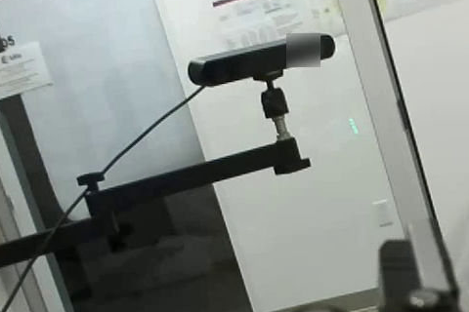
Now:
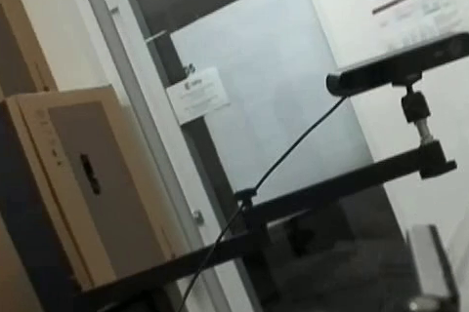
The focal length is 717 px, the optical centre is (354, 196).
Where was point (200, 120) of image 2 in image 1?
[16, 98]
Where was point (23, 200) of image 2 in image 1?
out of view
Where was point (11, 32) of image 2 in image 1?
out of view
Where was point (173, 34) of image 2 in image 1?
out of view
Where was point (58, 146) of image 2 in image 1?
out of view
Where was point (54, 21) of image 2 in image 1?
out of view
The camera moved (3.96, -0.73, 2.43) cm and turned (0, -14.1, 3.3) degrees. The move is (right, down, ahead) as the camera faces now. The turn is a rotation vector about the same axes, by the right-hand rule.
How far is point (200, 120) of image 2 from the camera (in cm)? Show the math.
In image 1: (16, 98)
Lens distortion: small
Corrected for the turn = (16, 98) rotated by (0, 14.1, -3.3) degrees = (208, 119)
Parallax in x = 208 - 200 = 8 px, too small to triangulate
Depth by eye: about 365.7 cm
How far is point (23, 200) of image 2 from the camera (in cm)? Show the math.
In image 1: out of view, so can't triangulate
Depth by eye: about 173.9 cm
